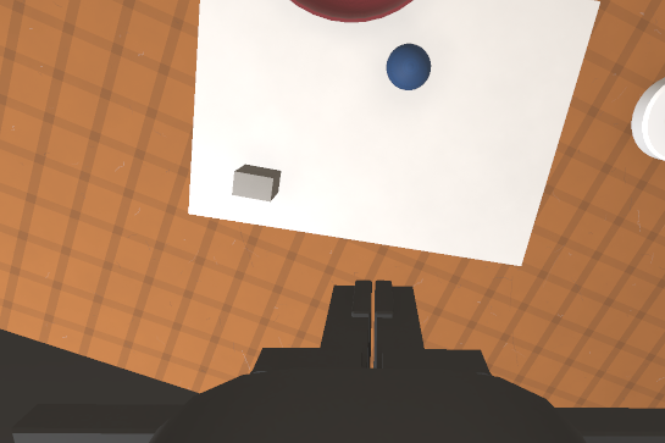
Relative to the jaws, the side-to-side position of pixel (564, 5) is 7.3 inches to the right.
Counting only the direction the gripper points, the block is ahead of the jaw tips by 10.7 inches.
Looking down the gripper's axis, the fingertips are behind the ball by 10.3 inches.
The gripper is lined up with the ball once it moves 1.2 inches to the right and 3.5 inches up.
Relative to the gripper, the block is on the left.
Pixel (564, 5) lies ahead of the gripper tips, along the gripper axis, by 12.0 inches.
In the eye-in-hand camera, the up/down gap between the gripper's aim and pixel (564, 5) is 5.9 inches up.
